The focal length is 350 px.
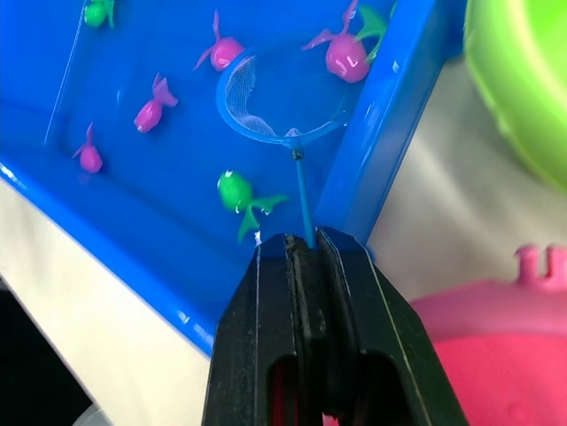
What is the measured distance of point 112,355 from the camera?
268 mm

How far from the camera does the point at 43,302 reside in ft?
1.059

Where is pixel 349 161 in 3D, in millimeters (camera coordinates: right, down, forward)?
(19, -14, 103)

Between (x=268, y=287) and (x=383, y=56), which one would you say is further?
(x=383, y=56)

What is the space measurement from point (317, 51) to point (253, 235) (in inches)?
3.88

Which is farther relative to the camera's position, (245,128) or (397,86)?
(245,128)

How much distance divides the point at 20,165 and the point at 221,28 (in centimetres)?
14.3

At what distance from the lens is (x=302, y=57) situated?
0.580 ft

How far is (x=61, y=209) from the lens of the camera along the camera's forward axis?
0.551 ft

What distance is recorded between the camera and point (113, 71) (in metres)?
0.261

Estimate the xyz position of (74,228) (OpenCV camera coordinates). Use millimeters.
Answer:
(-97, 9, 160)

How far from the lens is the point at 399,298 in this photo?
64 mm

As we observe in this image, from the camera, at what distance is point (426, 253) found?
0.158 m

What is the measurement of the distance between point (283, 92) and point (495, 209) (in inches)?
4.46

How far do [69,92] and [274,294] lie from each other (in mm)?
286

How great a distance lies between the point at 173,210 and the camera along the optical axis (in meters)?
0.214

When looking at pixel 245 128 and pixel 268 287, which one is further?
pixel 245 128

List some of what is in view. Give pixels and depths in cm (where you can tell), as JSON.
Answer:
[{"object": "green fish", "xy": [237, 194], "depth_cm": 18.0}, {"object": "net", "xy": [281, 98]}]
